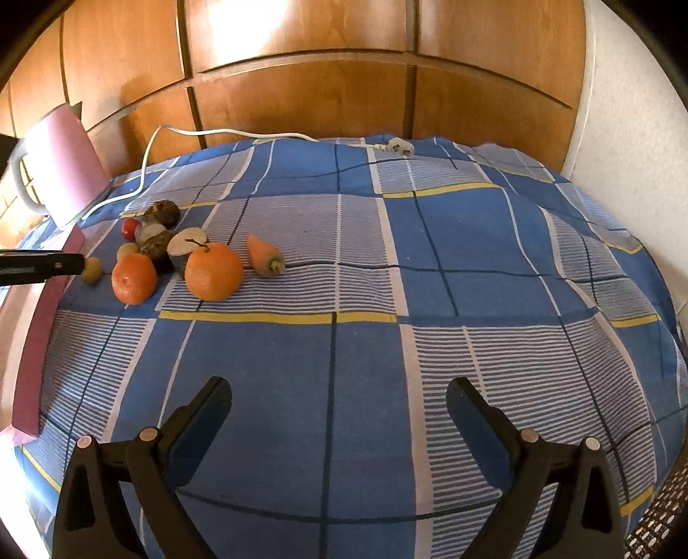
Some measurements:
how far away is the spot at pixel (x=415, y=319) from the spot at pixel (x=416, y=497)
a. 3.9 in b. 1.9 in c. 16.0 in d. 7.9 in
a. 3.9 in
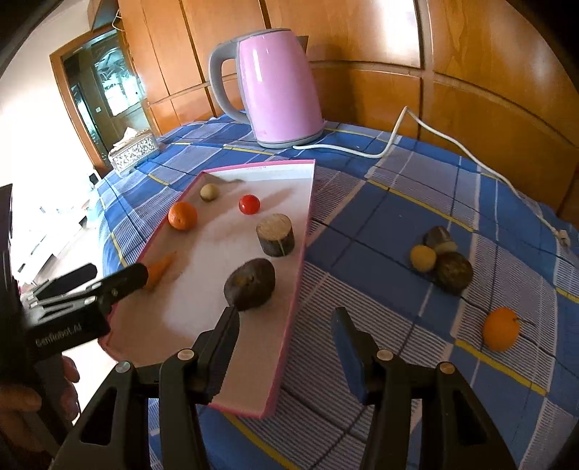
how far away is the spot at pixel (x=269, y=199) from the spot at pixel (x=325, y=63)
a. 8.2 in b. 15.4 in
b. 15.4 in
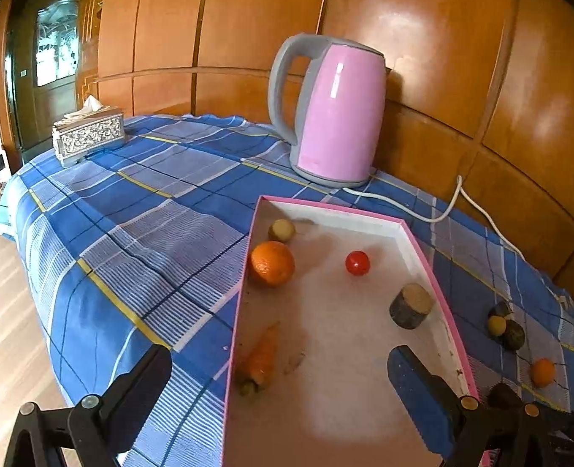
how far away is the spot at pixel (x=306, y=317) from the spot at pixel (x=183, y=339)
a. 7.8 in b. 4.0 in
b. 4.0 in
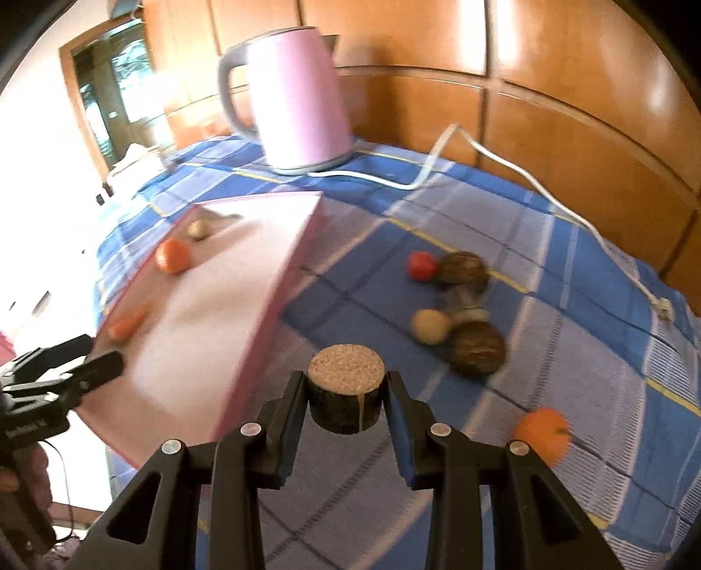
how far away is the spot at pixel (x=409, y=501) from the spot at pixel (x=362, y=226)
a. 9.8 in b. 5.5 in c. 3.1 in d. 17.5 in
a. 9.8 in
